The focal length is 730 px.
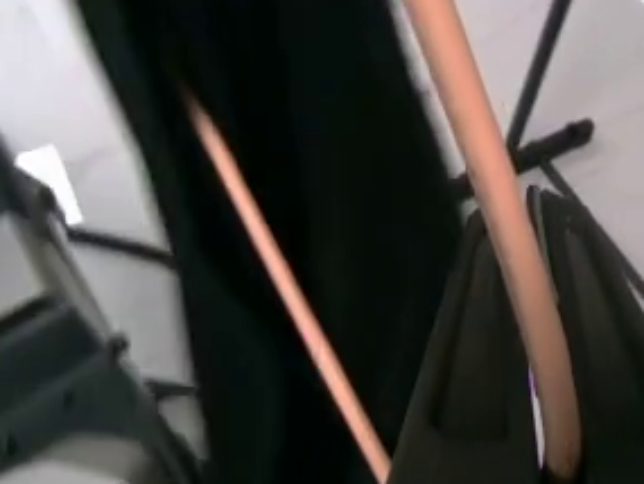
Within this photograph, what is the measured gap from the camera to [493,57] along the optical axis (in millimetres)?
1352

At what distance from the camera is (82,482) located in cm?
34.8

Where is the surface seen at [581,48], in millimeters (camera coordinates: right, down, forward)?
(512, -388, 1369)

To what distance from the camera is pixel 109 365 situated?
15.08 inches

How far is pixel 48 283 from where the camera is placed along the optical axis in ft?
1.242

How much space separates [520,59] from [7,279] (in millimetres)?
1171

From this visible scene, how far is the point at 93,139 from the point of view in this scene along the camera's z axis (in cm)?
126.1

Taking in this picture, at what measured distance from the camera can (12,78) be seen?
1313mm

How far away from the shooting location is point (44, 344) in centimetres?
38.0

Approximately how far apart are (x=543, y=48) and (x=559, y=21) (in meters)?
0.048

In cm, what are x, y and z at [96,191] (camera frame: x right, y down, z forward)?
(-34.9, -8.2, 121.7)

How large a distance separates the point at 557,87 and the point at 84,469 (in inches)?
46.85

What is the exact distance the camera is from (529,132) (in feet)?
4.208

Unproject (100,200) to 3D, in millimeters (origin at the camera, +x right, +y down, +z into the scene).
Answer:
(-340, -68, 1212)

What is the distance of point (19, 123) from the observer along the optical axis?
127.4 centimetres

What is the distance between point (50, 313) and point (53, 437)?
0.060 m
